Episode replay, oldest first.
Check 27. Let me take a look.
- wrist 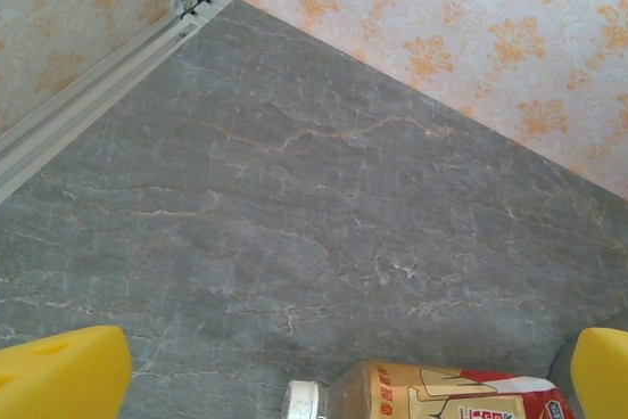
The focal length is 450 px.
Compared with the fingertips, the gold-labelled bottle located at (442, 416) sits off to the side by 5.4 centimetres right.
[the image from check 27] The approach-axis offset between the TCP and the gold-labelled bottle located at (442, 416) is 10.6 centimetres.
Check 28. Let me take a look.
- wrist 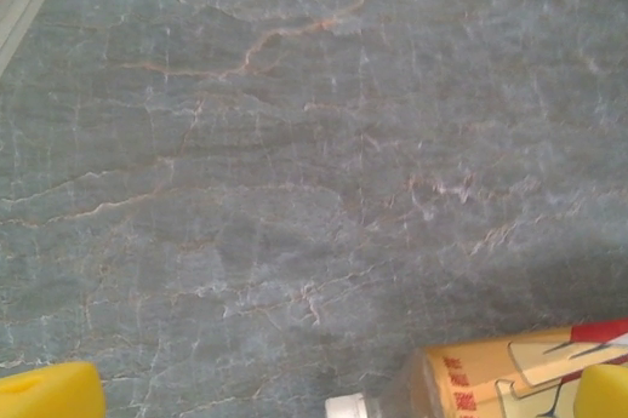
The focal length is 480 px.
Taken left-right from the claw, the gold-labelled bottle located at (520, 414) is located 7.0 centimetres right.
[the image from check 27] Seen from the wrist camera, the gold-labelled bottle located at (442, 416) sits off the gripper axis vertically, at 16.4 centimetres down.
